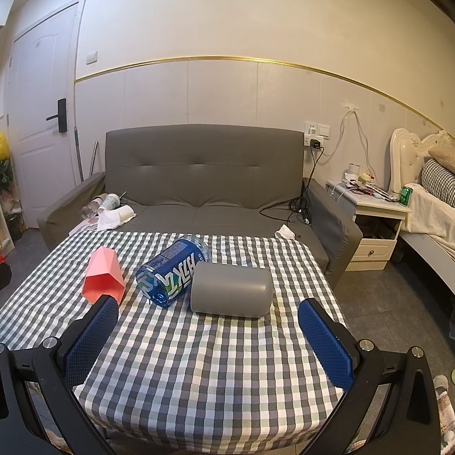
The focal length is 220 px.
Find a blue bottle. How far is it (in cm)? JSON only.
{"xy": [163, 277], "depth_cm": 27.0}
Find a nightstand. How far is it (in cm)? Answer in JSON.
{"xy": [377, 228], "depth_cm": 108.4}
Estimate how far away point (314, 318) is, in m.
0.087
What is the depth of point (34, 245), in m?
1.342
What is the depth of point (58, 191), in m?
1.379
